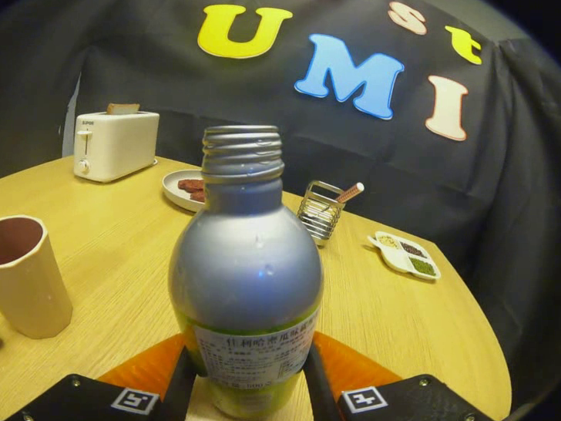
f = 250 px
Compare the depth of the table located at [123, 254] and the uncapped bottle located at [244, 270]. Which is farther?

table

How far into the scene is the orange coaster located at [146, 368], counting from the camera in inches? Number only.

3.1

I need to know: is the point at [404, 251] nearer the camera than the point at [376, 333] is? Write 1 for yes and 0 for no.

0

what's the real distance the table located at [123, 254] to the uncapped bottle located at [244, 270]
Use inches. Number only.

10.7

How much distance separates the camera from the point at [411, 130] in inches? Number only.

27.1

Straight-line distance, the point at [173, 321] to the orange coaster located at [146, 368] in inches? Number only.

5.1

